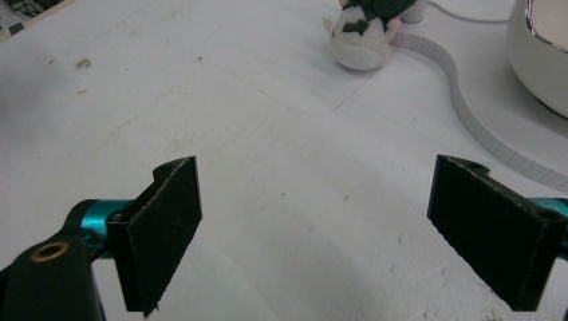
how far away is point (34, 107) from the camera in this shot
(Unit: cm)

Point (34, 107) sits about 31.6 centimetres away.

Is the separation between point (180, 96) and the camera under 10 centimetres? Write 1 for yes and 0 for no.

0

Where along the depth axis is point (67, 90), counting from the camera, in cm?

It's 32.3 centimetres away.

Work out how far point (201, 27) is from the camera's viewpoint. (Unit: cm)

Point (201, 27) sits about 34.5 centimetres away.

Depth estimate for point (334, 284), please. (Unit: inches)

Its depth is about 6.7 inches.

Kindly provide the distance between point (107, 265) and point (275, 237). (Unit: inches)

My estimate is 4.7 inches.

